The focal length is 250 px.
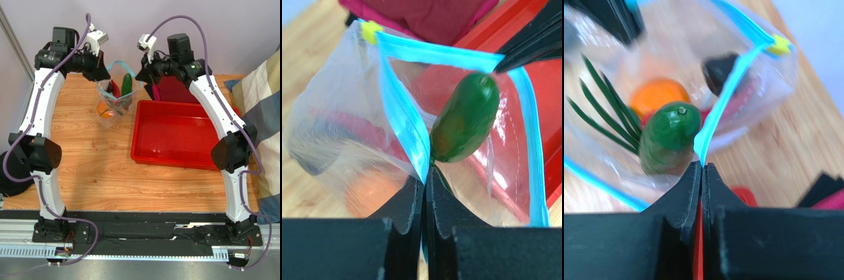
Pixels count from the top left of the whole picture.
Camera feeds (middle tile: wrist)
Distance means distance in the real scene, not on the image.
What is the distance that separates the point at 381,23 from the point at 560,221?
0.492 meters

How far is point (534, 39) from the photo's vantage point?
15.2cm

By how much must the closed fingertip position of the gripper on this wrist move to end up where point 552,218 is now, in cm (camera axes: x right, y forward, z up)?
(25.0, 32.8, -13.1)

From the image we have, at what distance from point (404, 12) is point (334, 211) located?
0.350 m

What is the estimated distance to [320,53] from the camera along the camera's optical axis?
444 millimetres

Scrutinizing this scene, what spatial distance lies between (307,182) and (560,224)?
1.537ft

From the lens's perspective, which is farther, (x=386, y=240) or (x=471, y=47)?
(x=471, y=47)

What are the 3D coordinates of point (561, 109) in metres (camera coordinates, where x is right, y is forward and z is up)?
(0.285, 0.508, 0.062)

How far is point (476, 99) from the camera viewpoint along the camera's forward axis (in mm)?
148

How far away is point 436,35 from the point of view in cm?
42.9

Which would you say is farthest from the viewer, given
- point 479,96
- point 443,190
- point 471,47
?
point 471,47

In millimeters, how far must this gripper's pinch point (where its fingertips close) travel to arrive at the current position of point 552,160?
415

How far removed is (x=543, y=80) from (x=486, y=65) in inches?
16.07

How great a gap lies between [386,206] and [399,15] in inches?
16.13

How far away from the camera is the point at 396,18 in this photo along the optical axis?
0.424m

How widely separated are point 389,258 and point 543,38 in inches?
6.12

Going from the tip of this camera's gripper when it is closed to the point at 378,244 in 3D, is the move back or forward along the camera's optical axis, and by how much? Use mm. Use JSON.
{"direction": "back", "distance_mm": 117}

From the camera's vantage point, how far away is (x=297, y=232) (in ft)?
0.107

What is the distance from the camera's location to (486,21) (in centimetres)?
41.9

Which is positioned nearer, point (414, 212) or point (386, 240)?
point (386, 240)

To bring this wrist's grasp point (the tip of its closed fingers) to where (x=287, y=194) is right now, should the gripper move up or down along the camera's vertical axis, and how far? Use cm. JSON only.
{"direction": "down", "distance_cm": 6.6}

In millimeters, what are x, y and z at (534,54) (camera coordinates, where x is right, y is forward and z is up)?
(70, 156, 54)

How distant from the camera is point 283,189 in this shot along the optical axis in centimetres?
40.6

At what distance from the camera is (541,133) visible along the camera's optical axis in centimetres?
49.3

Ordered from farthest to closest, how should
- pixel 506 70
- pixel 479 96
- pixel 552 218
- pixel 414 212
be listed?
pixel 552 218 > pixel 506 70 > pixel 479 96 > pixel 414 212

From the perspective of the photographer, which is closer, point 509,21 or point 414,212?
point 414,212

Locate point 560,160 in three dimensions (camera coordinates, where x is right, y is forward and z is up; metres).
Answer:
(0.256, 0.458, -0.038)
